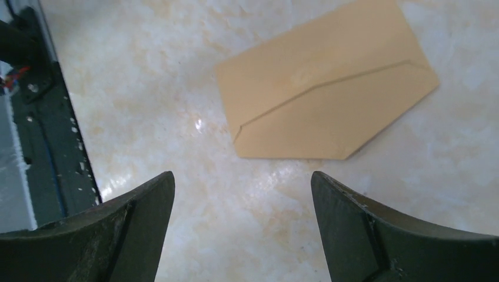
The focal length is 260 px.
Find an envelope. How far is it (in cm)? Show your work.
Position in the image: (318, 87)
Edges: (231, 135), (419, 46)
Apparent size = sqrt((419 - 231)^2 + (135 - 46)^2) = 208 px
Actual size ≈ 22.1 cm
Depth = focal length * actual size / apparent size = 260 * 22.1 / 208 = 27.6 cm
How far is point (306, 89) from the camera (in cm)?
28.7
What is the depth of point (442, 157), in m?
0.235
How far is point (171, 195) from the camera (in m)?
0.142
